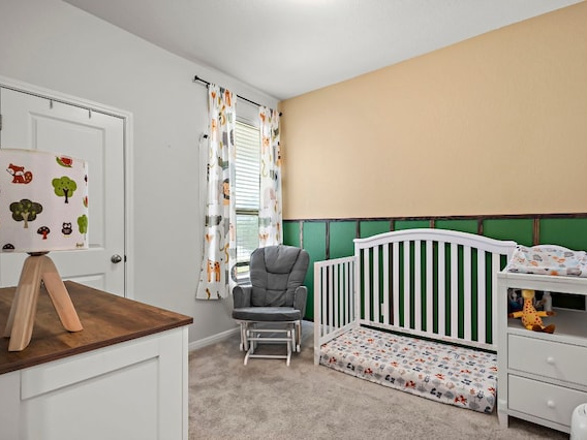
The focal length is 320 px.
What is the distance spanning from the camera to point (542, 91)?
7.66 feet

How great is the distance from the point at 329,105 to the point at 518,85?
5.79 ft

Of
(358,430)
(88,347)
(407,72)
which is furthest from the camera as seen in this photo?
(407,72)

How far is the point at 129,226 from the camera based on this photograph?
8.57 ft

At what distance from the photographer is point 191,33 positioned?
261 cm

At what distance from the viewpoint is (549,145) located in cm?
231

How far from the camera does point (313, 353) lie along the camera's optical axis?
2.86m

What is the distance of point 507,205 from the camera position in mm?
2481

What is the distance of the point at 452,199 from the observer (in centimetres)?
275

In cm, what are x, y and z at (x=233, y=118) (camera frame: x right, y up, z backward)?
(-61, 104, -332)

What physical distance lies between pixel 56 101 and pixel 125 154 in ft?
1.75

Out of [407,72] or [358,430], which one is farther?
[407,72]

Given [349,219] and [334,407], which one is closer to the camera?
[334,407]

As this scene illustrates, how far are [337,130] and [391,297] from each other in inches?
71.9

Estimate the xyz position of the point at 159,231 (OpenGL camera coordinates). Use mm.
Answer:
(-1148, -102, -2819)

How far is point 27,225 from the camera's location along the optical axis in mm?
757

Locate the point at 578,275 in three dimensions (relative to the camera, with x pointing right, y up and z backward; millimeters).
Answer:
(1501, -291, -1661)

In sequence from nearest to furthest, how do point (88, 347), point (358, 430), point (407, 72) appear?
point (88, 347), point (358, 430), point (407, 72)

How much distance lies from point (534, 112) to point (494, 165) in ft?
1.50

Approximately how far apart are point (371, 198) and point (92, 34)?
2664mm

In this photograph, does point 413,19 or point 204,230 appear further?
point 204,230

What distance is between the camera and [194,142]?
10.1ft

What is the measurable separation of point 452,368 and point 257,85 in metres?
3.22
